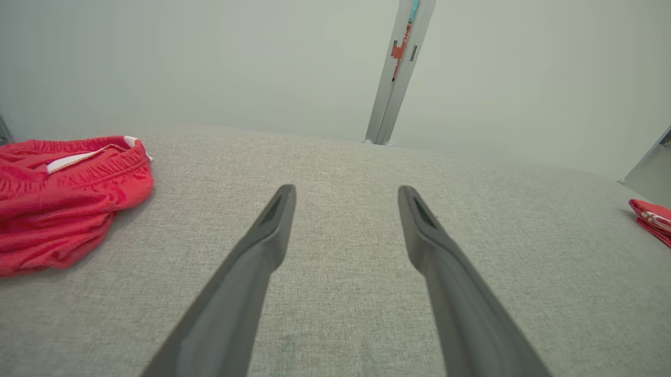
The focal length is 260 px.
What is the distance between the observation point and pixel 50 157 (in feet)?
0.692

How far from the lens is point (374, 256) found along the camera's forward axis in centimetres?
21.8

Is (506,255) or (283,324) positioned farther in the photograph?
(506,255)

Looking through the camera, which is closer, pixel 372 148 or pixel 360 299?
pixel 360 299

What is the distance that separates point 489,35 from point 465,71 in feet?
0.304

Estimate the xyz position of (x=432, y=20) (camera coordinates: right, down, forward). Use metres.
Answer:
(0.224, -0.367, 0.581)

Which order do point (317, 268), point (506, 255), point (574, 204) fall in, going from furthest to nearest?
point (574, 204)
point (506, 255)
point (317, 268)

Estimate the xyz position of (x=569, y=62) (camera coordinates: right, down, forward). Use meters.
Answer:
(0.629, -0.315, 0.657)

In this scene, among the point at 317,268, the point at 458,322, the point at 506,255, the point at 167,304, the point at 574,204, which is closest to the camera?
the point at 458,322

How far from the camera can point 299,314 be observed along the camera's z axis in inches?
6.70

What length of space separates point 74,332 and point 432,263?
203 mm

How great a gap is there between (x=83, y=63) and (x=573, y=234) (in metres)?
0.978

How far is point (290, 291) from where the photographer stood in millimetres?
182

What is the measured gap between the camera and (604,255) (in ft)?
0.904

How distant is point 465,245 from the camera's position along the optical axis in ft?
0.810

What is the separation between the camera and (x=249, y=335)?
64 mm

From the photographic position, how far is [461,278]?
0.065m

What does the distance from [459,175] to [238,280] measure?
0.371 meters

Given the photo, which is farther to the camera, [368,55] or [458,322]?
[368,55]

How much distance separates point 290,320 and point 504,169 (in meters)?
0.425

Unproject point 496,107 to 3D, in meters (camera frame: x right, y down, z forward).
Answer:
(0.458, -0.205, 0.718)

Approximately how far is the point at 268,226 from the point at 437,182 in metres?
0.304

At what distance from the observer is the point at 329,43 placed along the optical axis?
1.941ft
